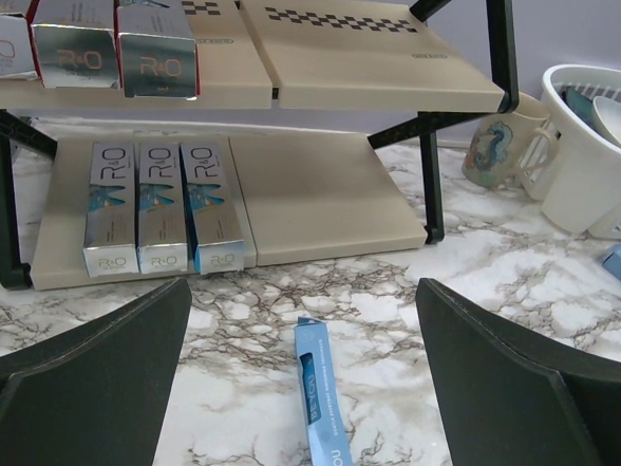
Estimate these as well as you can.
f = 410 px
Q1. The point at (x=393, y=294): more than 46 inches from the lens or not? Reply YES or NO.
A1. NO

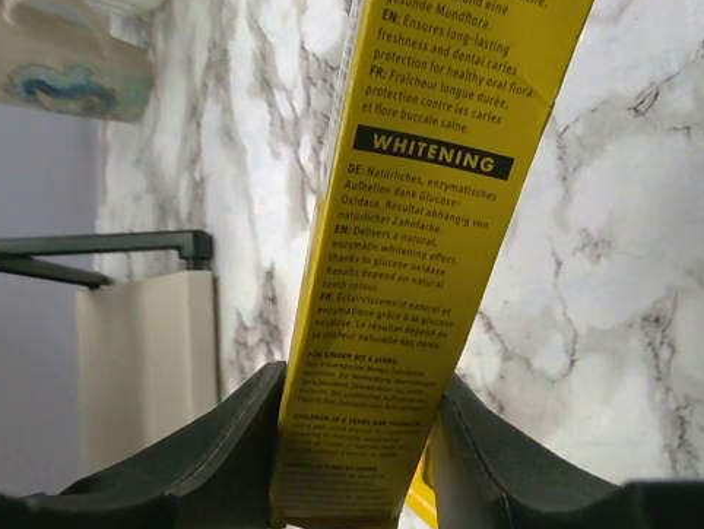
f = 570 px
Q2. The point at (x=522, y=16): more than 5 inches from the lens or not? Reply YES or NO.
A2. NO

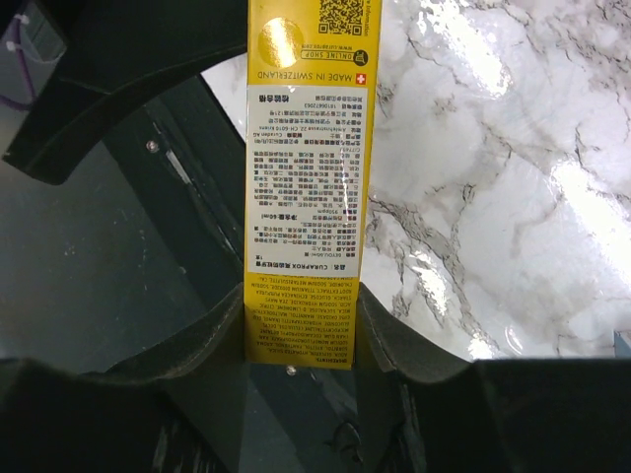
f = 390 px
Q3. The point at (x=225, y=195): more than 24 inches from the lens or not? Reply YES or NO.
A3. NO

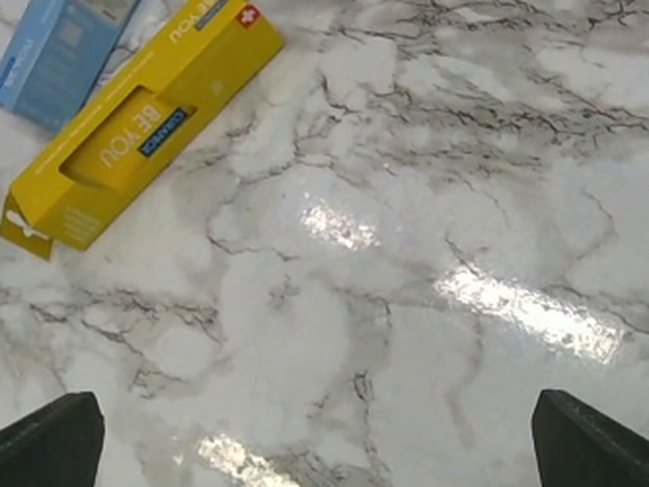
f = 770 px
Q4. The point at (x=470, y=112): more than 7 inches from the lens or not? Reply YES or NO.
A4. YES

